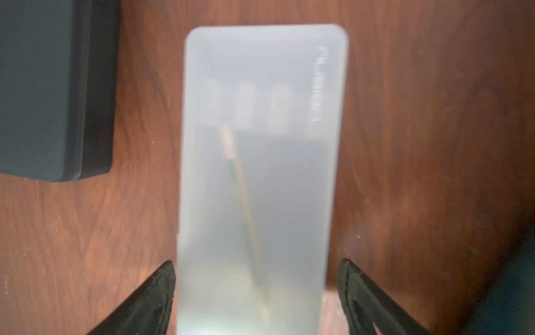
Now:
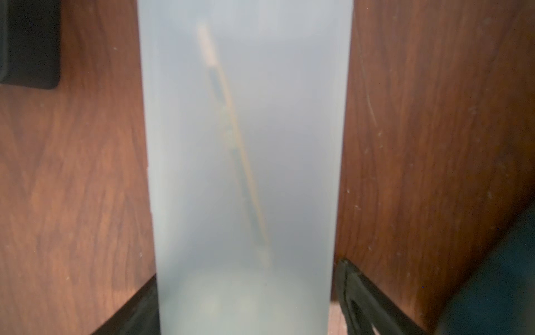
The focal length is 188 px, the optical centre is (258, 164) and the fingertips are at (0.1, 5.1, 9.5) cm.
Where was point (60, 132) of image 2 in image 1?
[110, 205]
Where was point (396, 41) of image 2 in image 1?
[373, 127]
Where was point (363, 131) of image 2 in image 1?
[352, 198]
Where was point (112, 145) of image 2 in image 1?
[150, 214]
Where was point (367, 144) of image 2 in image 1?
[357, 209]
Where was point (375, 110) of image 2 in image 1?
[361, 181]
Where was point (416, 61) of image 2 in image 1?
[392, 142]
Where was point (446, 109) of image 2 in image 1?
[423, 178]
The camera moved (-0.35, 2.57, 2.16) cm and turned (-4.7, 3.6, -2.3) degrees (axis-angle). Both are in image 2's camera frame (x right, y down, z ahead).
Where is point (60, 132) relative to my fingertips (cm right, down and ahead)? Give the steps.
Same point in image 1: (110, 205)
Lens distortion: small, but non-square pixels can throw off triangulation
Depth ≈ 9.4 cm
Right of the camera = (x − centre x) × depth ÷ focal length = (60 − 258) × 9.4 ÷ 188 = -9.9 cm
Down from the camera = (y − centre y) × depth ÷ focal length = (132 − 164) × 9.4 ÷ 188 = -1.6 cm
Offset = (right, down, depth) − fingertips = (-9.9, -1.6, 9.4) − (0.1, 5.1, 9.5) = (-10.0, -6.7, -0.1) cm
Would closing now pinch that exact spot? no
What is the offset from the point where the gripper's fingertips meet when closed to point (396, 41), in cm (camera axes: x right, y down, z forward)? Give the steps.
Same point in image 1: (373, 127)
Lens distortion: small
Without the rotation = (373, 127) rotated by (4.7, -3.6, 2.3) degrees = (361, 117)
Parallax in y = 117 − 41 = 76 px
Pixels from centre = 117 − 164 = -47 px
Depth = (focal length × move down − pixels from centre × move ahead) ÷ parallax = (188 × 2.57 − (-47) × 2.16) ÷ 76 = (483.16 − (-101.52)) ÷ 76 = 584.68 ÷ 76 = 7.7 cm
Right of the camera ≈ 5.7 cm
Down from the camera ≈ -4.7 cm
Offset = (right, down, depth) − fingertips = (5.7, -4.7, 7.7) − (0.1, 5.1, 9.5) = (5.6, -9.8, -1.8) cm
Would closing now pinch that exact spot? no
